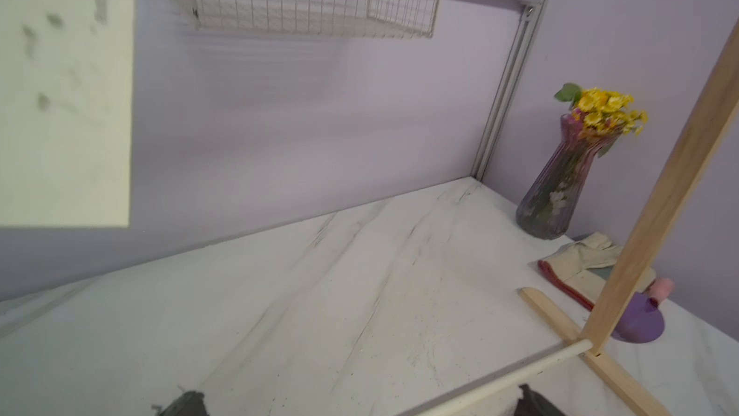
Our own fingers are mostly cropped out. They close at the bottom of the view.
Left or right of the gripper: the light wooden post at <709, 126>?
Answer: right
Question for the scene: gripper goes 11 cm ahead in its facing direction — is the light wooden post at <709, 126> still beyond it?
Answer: Yes
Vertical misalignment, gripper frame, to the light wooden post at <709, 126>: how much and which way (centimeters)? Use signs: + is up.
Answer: 4.2
